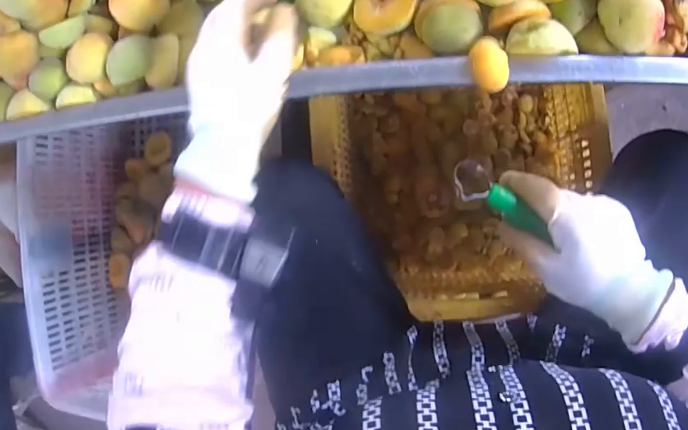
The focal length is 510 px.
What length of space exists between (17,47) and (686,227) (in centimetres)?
70.2

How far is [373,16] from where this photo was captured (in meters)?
0.43

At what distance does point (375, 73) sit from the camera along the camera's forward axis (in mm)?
400

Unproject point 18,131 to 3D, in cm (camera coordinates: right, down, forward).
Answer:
(-37.2, -9.8, 48.6)

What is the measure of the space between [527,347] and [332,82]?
0.28 m

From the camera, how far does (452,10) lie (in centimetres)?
39.1

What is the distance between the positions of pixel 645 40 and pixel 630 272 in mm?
195

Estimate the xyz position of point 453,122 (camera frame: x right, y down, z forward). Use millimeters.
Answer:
(175, -148, 785)

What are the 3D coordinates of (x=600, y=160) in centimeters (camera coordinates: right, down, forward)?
(30.9, -6.6, 54.9)

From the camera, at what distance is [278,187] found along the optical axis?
1.358 ft

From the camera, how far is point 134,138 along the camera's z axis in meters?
0.94

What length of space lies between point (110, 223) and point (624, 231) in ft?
2.85

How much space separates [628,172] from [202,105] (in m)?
0.44

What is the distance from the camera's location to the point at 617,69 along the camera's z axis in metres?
0.37

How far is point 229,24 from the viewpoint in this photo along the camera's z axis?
0.34m

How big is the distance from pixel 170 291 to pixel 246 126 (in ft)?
0.40

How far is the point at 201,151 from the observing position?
33.8cm

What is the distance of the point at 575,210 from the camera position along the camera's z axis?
334 mm
